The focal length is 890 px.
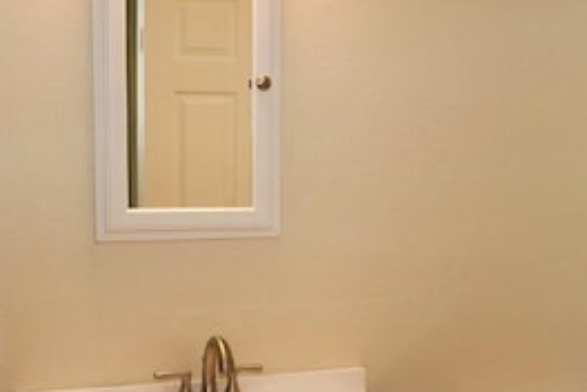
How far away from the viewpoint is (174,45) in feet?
6.40

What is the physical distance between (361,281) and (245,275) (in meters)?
0.29

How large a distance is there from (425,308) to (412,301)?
42mm

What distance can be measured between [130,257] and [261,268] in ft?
0.99

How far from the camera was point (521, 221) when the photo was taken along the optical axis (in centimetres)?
229

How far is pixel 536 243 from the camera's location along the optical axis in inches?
90.7

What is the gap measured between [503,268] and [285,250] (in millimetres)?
604

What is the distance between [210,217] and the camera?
1975mm

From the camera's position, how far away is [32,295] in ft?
6.13

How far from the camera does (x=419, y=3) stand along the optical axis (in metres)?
2.16

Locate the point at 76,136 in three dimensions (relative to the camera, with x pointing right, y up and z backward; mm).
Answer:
(-454, 120, -1891)

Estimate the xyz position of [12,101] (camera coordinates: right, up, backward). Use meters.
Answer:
(-0.57, 0.19, -1.85)

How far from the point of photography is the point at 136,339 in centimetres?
194

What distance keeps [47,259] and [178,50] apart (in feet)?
1.73

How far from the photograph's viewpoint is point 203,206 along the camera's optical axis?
6.49 ft

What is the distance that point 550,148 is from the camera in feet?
7.58

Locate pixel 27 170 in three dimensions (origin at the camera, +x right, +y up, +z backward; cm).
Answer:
(-55, 5, -186)

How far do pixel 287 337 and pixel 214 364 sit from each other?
21 cm
